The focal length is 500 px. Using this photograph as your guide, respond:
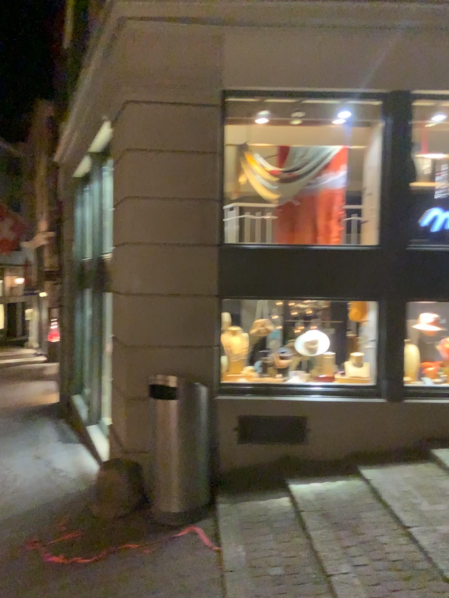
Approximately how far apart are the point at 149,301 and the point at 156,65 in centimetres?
211

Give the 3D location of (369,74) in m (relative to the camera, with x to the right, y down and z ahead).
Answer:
(1.33, -1.99, 4.53)

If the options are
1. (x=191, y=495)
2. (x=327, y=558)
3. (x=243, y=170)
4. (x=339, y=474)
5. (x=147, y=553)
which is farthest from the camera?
(x=243, y=170)

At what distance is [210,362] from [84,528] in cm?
170

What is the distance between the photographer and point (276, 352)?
4.93 metres

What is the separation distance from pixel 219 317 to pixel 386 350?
1595 millimetres

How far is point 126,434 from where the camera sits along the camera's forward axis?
4656 mm

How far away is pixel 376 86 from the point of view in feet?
14.9

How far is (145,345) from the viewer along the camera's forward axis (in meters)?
4.51

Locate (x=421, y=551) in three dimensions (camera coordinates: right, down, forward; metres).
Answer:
(1.20, 1.58, 3.03)

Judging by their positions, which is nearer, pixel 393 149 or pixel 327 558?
pixel 327 558

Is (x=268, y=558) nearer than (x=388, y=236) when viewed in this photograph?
Yes

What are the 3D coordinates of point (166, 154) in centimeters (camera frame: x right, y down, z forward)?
(-52, -124, 445)

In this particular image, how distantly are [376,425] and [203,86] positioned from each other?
3.47 m

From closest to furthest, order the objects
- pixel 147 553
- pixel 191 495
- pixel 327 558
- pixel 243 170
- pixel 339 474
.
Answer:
pixel 327 558 → pixel 147 553 → pixel 191 495 → pixel 339 474 → pixel 243 170

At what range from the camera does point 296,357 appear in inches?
195

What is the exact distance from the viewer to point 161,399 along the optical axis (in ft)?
13.1

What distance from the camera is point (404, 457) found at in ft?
14.7

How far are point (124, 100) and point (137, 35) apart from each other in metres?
0.59

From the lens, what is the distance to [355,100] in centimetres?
458

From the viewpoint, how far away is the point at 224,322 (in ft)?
15.6

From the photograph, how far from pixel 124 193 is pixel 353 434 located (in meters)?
3.05
